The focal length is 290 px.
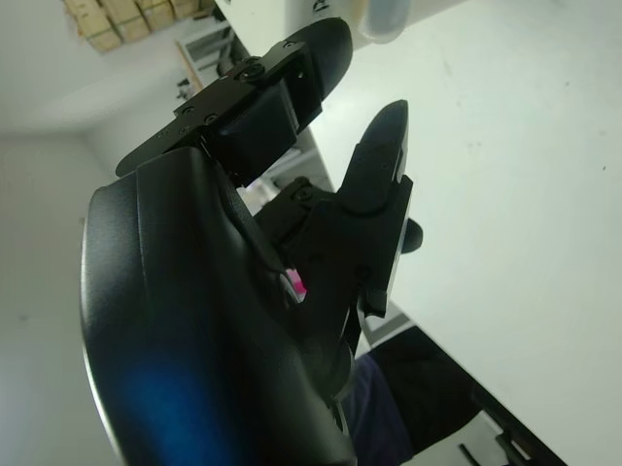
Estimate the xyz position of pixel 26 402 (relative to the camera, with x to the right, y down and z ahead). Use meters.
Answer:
(-2.184, 1.401, 2.191)

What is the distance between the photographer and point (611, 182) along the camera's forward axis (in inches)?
7.47

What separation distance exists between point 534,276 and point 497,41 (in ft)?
0.740

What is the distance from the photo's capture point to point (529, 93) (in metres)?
0.210

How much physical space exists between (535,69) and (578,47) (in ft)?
0.099

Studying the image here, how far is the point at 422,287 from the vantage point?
0.566 m

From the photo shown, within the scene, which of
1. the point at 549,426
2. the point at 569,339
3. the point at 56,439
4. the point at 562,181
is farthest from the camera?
the point at 56,439

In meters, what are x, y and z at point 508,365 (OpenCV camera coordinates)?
(0.305, 0.208, 0.425)

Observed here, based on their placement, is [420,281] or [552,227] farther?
[420,281]

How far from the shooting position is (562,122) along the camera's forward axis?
200mm

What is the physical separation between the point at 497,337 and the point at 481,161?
0.279 m

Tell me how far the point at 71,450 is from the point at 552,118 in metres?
3.504

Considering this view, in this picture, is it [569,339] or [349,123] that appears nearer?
[569,339]

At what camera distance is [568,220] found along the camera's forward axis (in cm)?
23.3

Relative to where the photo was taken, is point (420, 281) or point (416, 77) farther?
point (420, 281)

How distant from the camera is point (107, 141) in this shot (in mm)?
3868

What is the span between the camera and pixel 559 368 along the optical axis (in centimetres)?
32.5

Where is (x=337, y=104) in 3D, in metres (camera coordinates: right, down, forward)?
(0.059, -0.207, 0.492)

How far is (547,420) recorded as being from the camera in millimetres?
399

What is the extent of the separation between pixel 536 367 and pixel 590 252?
0.220 meters

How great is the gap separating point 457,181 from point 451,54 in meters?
0.132

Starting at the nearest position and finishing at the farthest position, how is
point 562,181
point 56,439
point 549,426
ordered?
point 562,181 < point 549,426 < point 56,439

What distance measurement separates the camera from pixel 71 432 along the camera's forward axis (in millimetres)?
2317
